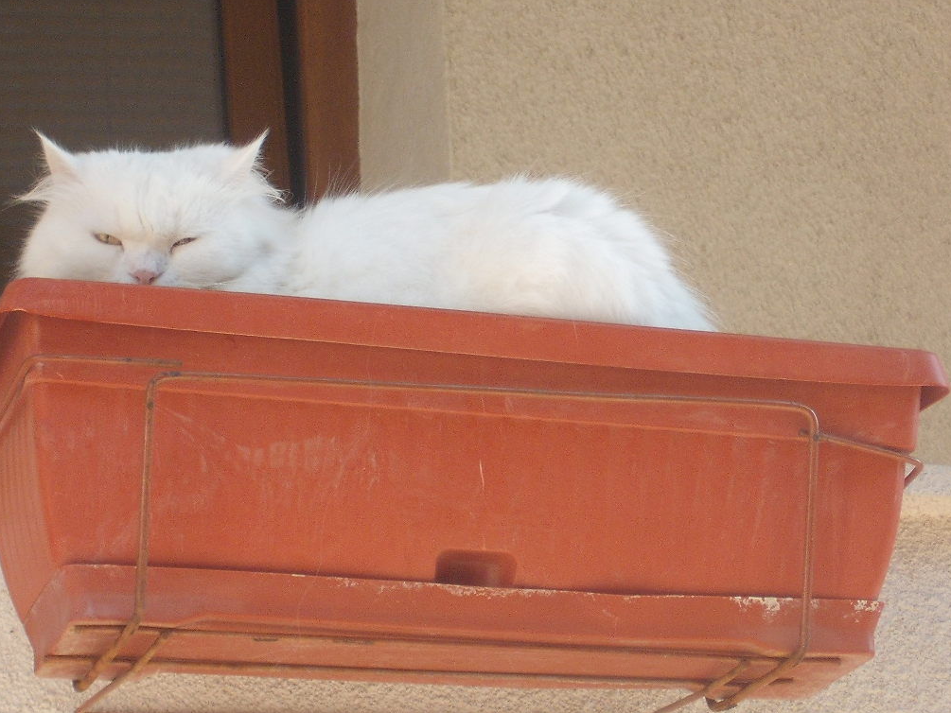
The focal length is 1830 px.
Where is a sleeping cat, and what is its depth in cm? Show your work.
Position in the image: (349, 239)
Edge pixels: (22, 197), (695, 296)
Apparent span = √((695 - 22)² + (296 - 197)²) = 680 px
Real span ≈ 38.3 cm
Depth = focal length · real span / apparent span = 1830 · 38.3 / 680 = 103.1 cm
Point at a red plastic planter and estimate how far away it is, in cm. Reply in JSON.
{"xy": [438, 493], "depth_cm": 86.5}
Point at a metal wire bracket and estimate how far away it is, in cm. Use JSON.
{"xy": [143, 661], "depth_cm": 85.9}
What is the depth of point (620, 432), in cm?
87.6
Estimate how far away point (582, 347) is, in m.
0.861
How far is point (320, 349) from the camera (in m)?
0.847
